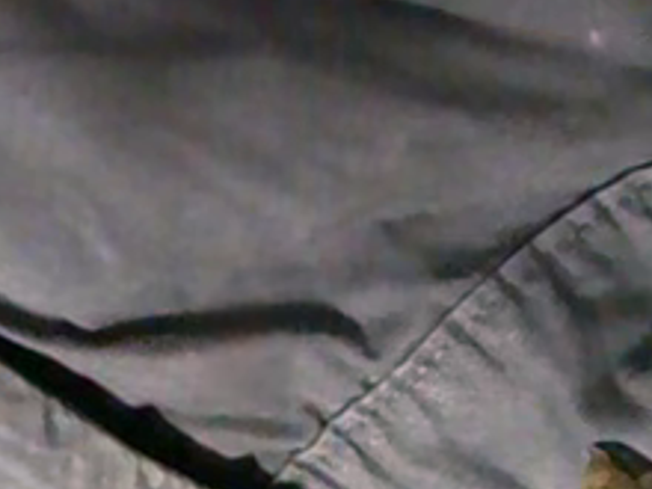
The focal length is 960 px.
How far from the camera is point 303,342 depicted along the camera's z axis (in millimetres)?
165

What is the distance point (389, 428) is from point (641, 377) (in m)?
0.041

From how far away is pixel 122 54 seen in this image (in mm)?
148

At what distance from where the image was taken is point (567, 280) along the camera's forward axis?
15.5cm

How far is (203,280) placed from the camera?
0.162 m

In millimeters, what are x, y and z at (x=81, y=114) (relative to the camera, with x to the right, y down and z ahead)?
(-40, -21, 153)

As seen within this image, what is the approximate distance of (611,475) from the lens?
9.4 centimetres

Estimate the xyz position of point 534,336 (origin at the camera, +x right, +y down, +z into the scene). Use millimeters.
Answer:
(32, 14, 159)

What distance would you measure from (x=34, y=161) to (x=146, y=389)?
0.047 m

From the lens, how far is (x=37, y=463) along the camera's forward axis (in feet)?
0.605

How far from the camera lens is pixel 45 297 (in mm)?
169

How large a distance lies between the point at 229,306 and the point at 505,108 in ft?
0.183

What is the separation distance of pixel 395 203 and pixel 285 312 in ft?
0.089

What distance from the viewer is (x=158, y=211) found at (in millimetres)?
157

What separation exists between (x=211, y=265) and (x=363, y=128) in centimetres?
3.5

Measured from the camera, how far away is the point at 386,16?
141 millimetres

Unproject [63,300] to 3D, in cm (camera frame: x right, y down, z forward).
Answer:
(-4.7, 1.0, 16.8)
